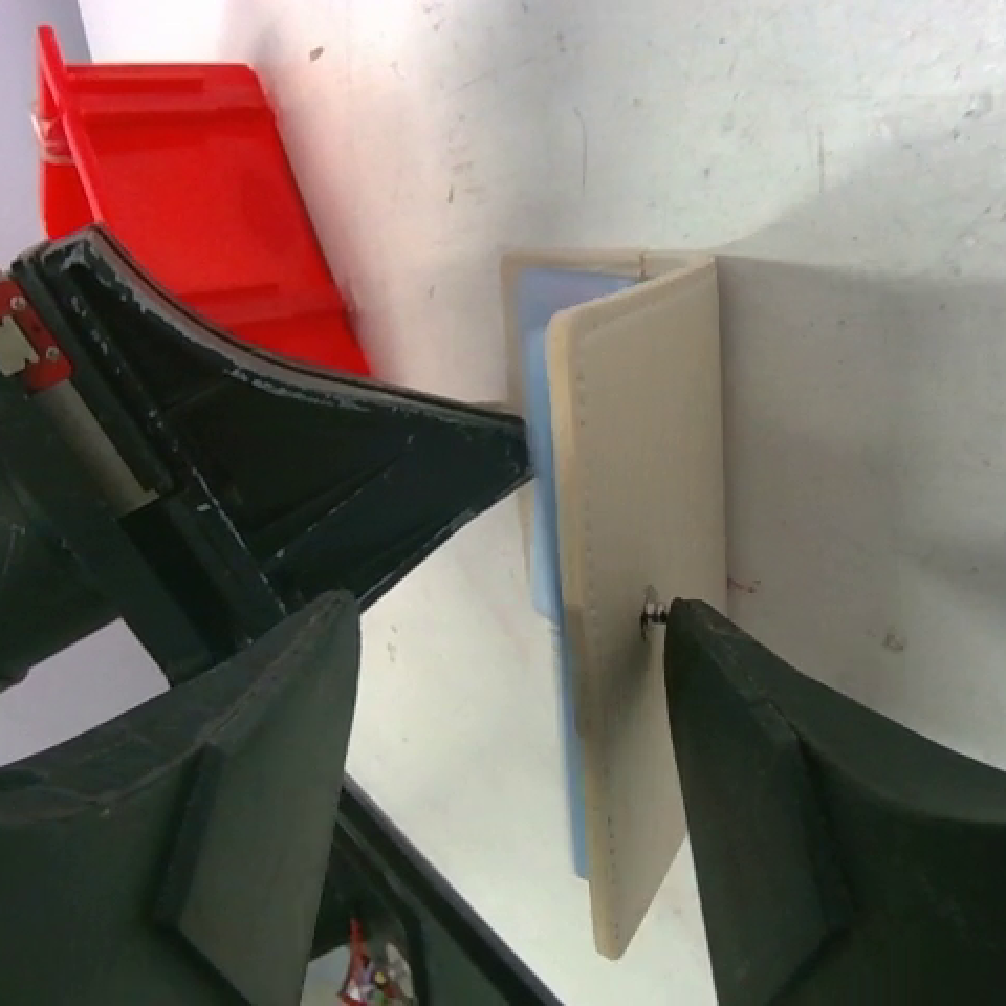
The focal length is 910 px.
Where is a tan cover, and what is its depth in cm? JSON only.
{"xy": [636, 340], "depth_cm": 14.5}
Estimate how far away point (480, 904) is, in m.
0.385
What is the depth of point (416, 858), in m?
0.450
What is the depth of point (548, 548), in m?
0.258
